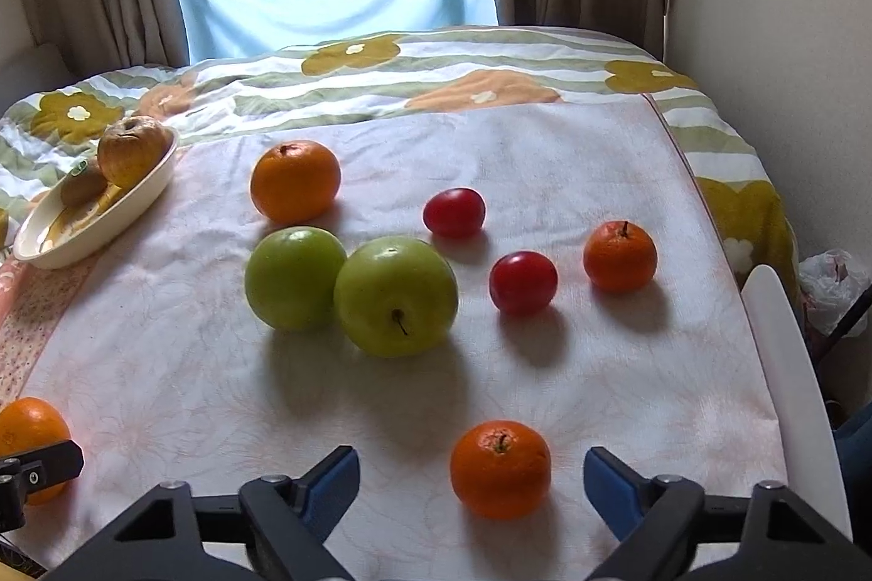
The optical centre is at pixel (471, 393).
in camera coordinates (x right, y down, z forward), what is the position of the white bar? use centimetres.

(14.0, 1.1, 17.0)

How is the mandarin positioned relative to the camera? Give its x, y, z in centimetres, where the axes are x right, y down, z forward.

(1.1, 4.2, 15.7)

